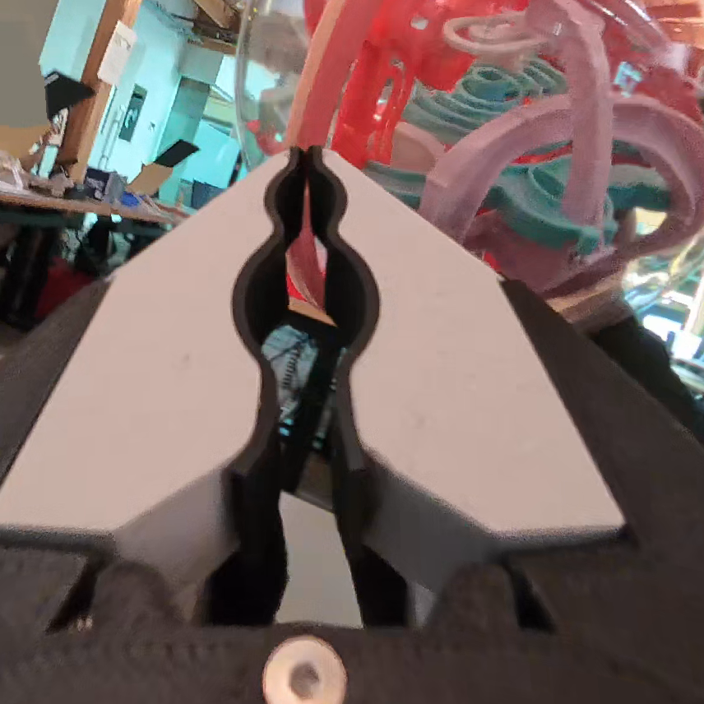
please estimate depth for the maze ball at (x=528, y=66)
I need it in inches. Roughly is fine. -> Depth: 5 in.
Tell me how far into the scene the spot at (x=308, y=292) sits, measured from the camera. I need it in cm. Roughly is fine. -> Around 15 cm.
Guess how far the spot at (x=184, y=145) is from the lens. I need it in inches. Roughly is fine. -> Estimated at 148 in.
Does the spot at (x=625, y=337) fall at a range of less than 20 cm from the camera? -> no
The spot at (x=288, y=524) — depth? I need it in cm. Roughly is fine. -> It's 82 cm away.
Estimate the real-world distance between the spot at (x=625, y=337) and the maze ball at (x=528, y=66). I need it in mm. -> The distance is about 260 mm.
